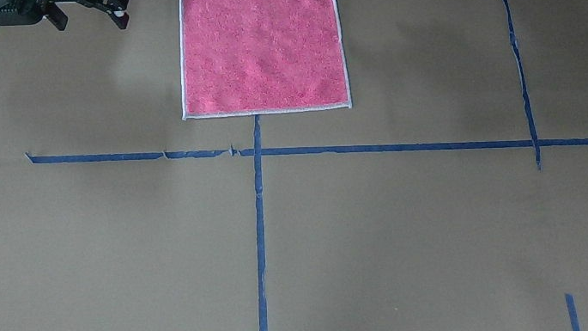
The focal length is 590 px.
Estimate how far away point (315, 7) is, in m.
0.930
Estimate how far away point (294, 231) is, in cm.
78.8
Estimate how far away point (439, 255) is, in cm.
78.7
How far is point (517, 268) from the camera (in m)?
0.783
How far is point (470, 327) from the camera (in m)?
0.753
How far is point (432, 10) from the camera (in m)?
0.941
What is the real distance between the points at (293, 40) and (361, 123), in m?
0.165
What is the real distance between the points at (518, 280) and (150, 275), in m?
0.477
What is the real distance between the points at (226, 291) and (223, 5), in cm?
42.1
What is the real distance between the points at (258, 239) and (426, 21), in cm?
42.1
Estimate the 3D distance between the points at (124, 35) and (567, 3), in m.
0.705
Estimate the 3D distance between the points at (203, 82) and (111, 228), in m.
0.237
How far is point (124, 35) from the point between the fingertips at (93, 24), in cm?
11.4
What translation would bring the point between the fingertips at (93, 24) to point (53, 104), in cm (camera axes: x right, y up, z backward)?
-7.8, -10.8, -6.0
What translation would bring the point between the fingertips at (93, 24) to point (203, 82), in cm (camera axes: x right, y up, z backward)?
13.2, -7.8, -8.6
